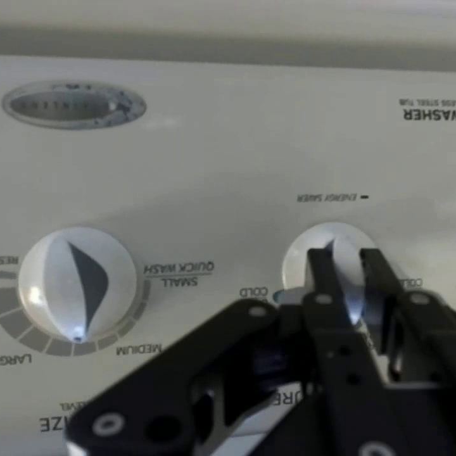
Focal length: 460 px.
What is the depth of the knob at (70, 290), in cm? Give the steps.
Physical size ~ 3.9 cm
Endpoints: (40, 327), (114, 238)
Size in the image = sqrt((114 - 40)**2 + (327 - 238)**2) = 116 px
Depth = focal length * physical size / size in the image = 460 * 3.9 / 116 = 15.5 cm
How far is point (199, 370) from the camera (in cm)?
9.7
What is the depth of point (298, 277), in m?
0.178
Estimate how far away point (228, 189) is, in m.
0.178
